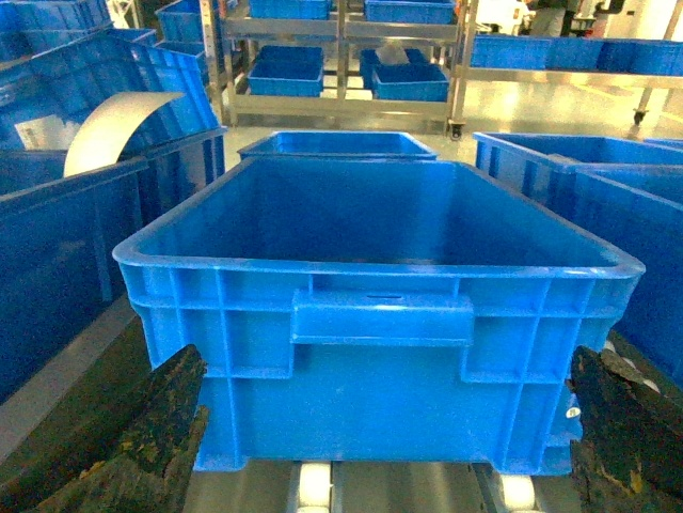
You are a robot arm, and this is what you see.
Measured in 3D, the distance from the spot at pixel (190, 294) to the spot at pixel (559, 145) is 104 centimeters.
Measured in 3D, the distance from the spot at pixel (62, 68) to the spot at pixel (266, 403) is 60 centimeters.
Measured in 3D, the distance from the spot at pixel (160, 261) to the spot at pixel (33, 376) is 26 centimeters.
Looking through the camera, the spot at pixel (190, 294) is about 25 centimeters away.
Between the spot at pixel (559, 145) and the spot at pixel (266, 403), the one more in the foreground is the spot at pixel (266, 403).
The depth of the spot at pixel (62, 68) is 61 centimeters.
